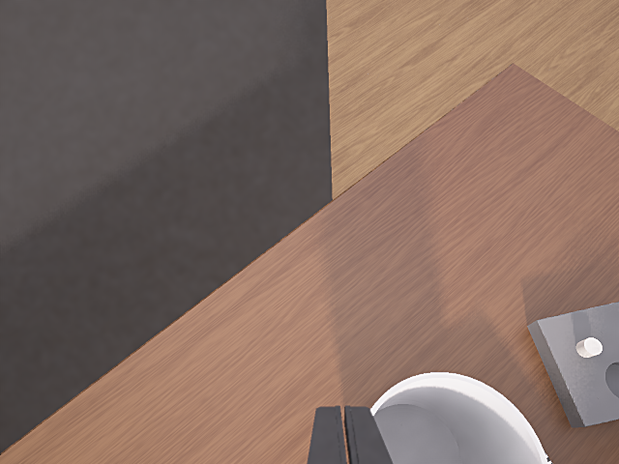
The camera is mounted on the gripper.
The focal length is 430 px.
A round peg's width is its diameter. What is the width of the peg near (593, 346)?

~1cm.

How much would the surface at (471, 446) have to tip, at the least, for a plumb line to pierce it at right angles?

~89°.

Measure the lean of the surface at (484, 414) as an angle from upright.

~1°.

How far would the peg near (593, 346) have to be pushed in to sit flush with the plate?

~1cm.

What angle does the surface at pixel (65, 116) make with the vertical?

~0°.

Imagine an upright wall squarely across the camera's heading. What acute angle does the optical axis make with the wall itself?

~26°.

